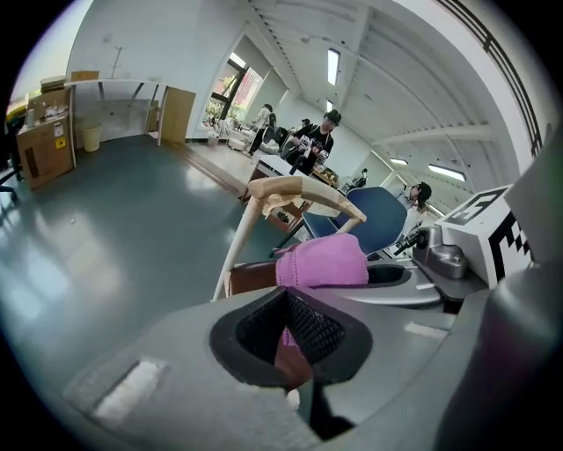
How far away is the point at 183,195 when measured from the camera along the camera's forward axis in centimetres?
94.6

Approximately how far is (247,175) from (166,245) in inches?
75.50

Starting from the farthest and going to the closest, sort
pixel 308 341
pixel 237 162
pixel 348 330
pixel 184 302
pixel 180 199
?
pixel 237 162
pixel 180 199
pixel 184 302
pixel 308 341
pixel 348 330

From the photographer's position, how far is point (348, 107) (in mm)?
3048

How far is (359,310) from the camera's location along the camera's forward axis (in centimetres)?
6.4

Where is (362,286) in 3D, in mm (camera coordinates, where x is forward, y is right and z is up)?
(92, 63, -50)

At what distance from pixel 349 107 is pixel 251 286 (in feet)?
16.811

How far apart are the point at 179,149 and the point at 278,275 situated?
2.341 meters

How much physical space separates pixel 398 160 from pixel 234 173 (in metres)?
5.186

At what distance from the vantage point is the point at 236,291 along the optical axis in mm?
299

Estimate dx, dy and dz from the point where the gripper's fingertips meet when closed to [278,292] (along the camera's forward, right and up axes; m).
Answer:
(-0.011, -0.012, 0.000)

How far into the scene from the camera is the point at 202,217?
35.67 inches

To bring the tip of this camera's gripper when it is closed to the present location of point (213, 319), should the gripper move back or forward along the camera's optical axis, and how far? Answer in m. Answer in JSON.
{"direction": "back", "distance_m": 0.056}

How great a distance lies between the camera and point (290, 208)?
1393mm

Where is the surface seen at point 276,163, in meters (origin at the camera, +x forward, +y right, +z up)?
(1.109, -0.061, 0.538)

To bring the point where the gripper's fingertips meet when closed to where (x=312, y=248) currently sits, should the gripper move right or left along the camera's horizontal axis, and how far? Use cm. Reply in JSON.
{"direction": "right", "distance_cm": 2.2}

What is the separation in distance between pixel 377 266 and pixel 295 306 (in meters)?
0.098

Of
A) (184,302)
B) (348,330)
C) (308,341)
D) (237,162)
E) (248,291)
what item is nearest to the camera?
(348,330)

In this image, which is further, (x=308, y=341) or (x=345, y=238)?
(x=345, y=238)

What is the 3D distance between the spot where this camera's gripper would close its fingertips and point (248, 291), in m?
0.255

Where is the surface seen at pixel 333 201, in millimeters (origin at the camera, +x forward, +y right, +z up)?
(357, 141, 65)

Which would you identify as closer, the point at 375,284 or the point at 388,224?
the point at 375,284

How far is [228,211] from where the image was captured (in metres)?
1.082

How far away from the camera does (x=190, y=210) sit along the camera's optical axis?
2.898ft

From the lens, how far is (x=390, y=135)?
113.85 inches

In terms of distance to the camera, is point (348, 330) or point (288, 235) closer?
point (348, 330)

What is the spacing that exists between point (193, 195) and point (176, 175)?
1.170 ft
